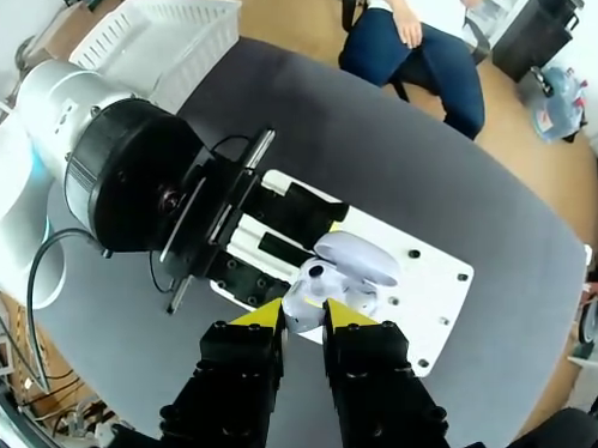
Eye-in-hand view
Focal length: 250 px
Farther one, the spot at column 108, row 147 or the spot at column 260, row 252? spot at column 260, row 252
Guess how far the spot at column 327, row 109 is from the lens. [mm] Digits only. 317
In this photo, does the spot at column 223, row 73 lie less than 200 millimetres from the point the shot was taken from? No
What is the distance between the camera and the spot at column 398, row 246? [mm] Digits only. 283
Does the spot at column 384, row 116 fall at a range of less than 600 millimetres from the camera? Yes
What is the depth value of the spot at column 490, row 307? [mm] Digits only. 273
How far apart are the spot at column 108, row 147 and the spot at column 223, row 73 in real space, point to point? [mm] Digits only. 333
